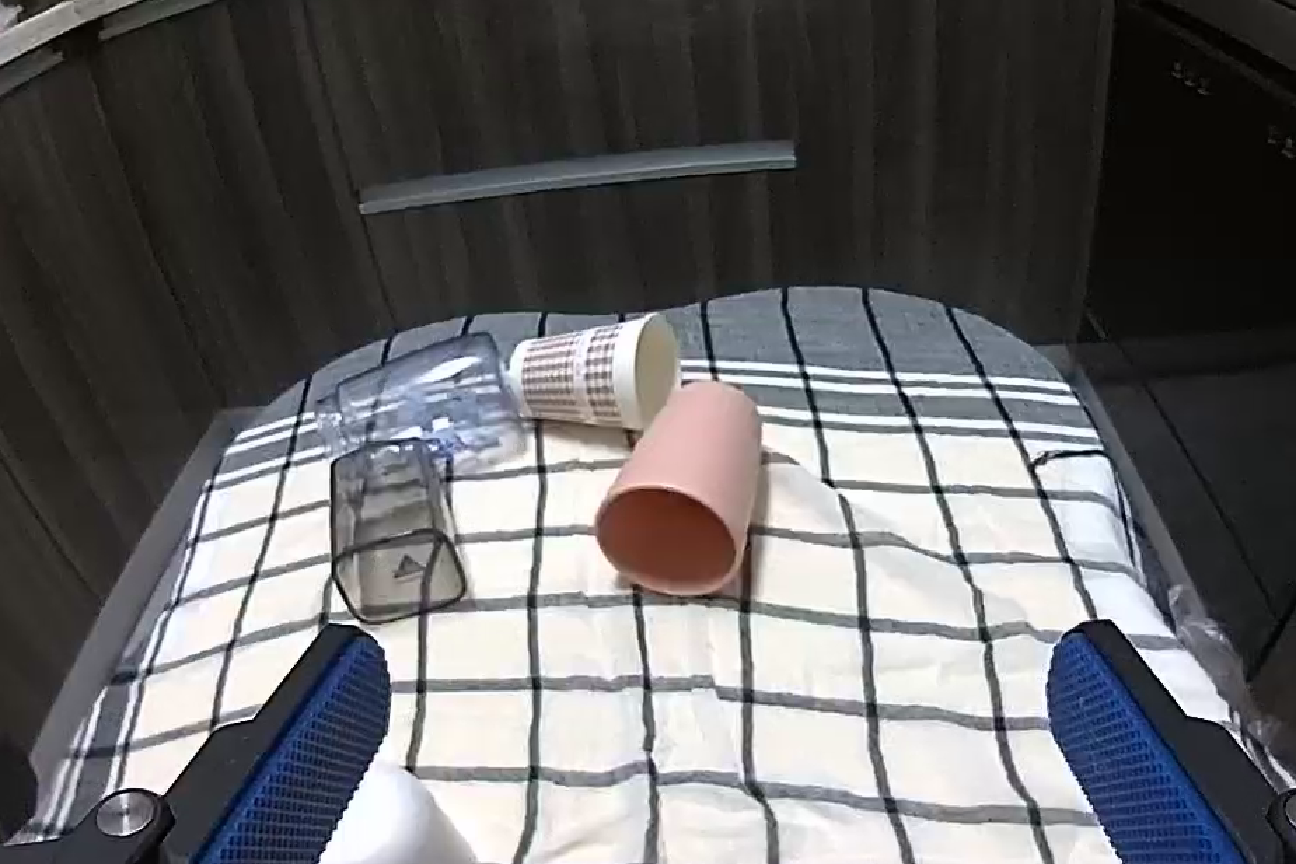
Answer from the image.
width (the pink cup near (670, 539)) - 6.7 cm
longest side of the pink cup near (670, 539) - 11.7 cm
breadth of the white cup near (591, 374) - 5.9 cm
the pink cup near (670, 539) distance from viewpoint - 44.5 cm
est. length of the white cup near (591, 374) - 10.6 cm
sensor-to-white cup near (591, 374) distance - 50.9 cm
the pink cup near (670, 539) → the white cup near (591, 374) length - 11.9 cm
